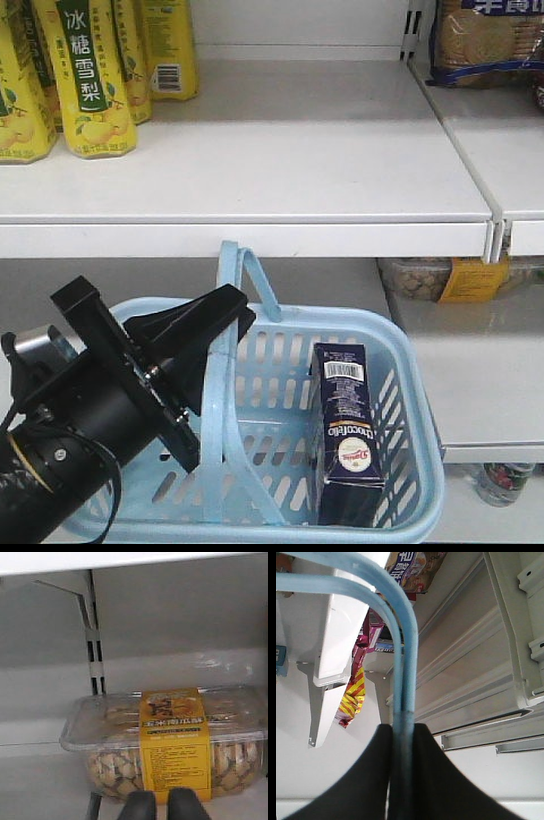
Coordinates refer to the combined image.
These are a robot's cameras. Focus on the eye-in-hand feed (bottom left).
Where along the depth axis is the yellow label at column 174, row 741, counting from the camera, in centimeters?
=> Its depth is about 49.6 centimeters.
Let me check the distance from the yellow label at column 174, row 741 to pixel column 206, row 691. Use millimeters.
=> Roughly 138 millimeters.
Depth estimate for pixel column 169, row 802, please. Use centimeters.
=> The depth is 10.8 centimeters.
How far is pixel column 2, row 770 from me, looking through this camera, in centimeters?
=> It's 66.2 centimeters away.
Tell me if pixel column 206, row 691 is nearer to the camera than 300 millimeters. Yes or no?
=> No
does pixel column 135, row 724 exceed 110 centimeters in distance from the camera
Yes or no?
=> No
